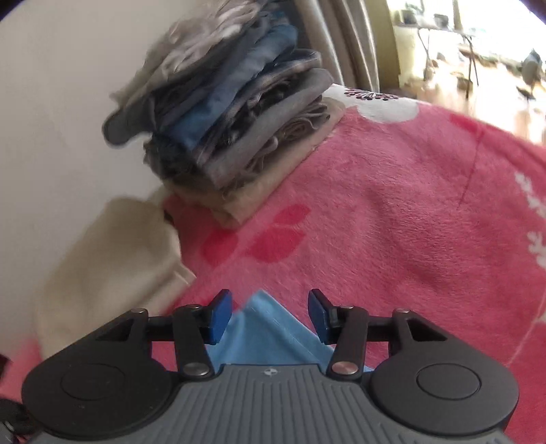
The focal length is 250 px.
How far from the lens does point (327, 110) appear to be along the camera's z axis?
320 mm

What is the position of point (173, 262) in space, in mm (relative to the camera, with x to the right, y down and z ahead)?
(-98, 28, 227)

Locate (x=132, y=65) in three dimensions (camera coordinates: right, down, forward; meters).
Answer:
(-0.584, -0.679, 0.736)

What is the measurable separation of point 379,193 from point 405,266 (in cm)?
8.6

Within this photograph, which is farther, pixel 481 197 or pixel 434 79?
pixel 434 79

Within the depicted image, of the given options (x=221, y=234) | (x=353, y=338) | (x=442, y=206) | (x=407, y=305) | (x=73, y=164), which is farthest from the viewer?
(x=73, y=164)

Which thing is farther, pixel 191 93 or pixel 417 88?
pixel 417 88

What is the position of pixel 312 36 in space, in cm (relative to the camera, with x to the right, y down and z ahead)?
(16.9, -92.8, 92.0)

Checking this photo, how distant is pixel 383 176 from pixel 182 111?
212 mm

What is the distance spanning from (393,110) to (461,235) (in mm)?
231

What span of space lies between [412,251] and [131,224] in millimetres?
301

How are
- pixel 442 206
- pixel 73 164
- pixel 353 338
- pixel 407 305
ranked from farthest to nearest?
pixel 73 164 > pixel 442 206 > pixel 407 305 > pixel 353 338

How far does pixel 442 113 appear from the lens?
28.5 centimetres

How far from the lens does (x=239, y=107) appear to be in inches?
9.03

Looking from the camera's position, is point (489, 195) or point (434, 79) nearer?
point (489, 195)

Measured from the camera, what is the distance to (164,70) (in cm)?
17.1

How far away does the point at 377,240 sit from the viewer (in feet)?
0.703

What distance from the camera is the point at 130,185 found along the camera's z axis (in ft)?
3.228

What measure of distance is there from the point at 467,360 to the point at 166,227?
264 mm

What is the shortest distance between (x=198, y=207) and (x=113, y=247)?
124 mm

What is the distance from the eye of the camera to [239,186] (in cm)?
27.4

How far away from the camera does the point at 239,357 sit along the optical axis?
0.578ft

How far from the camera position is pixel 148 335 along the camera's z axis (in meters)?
0.077
